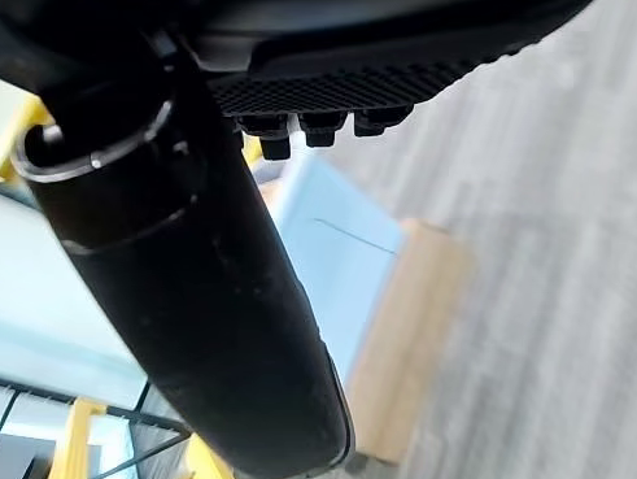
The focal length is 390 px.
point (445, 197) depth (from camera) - 1110mm
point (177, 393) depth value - 67mm
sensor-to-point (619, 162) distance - 766mm
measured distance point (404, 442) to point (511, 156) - 691mm
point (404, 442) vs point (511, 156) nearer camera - point (404, 442)
